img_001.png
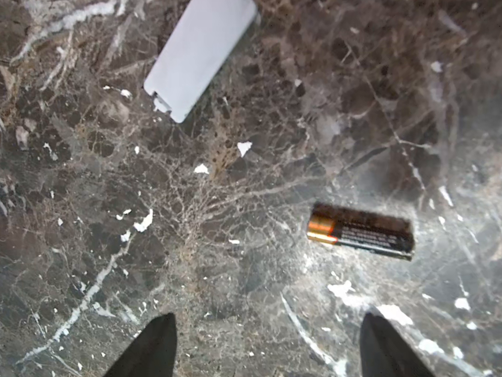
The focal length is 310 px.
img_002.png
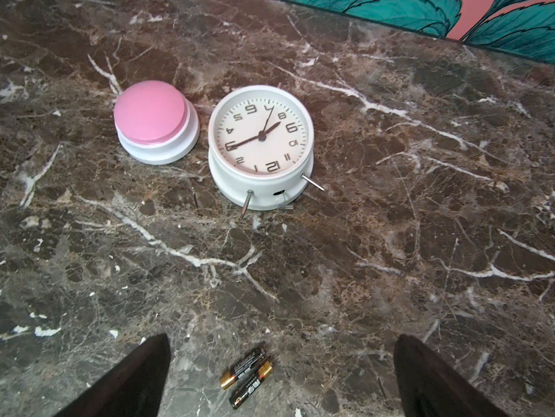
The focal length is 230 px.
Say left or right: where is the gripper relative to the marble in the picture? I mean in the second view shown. right
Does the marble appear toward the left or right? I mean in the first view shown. right
